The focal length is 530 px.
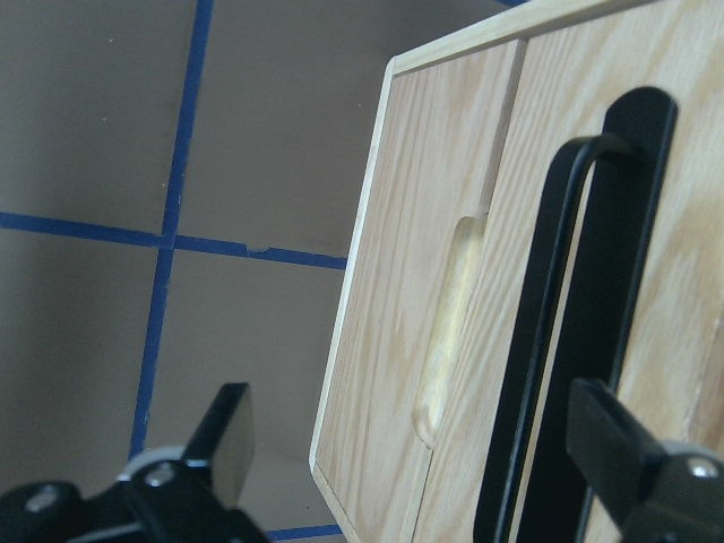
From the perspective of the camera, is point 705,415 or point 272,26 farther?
point 272,26

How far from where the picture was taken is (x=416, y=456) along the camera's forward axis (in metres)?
0.291

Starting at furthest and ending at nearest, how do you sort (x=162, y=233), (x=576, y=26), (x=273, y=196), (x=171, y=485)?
(x=273, y=196) → (x=162, y=233) → (x=576, y=26) → (x=171, y=485)

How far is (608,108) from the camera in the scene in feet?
0.650

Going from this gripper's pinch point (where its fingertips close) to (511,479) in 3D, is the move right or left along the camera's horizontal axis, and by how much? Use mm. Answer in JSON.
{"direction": "right", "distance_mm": 39}

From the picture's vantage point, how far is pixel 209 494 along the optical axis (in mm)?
96

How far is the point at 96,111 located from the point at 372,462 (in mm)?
282

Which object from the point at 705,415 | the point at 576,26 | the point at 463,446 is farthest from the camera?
the point at 463,446

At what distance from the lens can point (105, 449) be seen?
14.78 inches

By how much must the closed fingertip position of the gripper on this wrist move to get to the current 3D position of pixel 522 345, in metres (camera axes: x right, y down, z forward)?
(0.043, -0.011, 0.033)

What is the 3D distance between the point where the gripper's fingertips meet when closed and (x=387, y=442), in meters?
0.176

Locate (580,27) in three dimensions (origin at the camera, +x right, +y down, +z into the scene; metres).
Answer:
(0.088, -0.101, 0.221)

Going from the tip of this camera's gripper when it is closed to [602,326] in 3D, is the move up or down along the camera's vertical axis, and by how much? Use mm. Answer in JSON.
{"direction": "up", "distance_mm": 19}

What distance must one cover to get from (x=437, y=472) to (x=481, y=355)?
69 mm

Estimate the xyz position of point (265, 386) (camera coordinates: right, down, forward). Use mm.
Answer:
(-82, 91, 412)

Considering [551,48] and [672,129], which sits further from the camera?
[551,48]

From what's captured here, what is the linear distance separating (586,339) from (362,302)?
0.210 metres

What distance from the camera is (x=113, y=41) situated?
32.8cm

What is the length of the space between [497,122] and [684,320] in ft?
0.446

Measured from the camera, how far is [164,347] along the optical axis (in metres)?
0.377

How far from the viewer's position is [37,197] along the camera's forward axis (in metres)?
0.329

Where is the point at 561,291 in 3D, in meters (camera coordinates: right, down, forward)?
(0.072, 0.008, 0.199)

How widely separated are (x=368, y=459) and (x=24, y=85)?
312 millimetres

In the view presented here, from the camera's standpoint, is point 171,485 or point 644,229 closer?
point 171,485

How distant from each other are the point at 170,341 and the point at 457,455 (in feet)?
0.733

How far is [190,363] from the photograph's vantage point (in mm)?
386

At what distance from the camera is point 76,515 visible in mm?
93
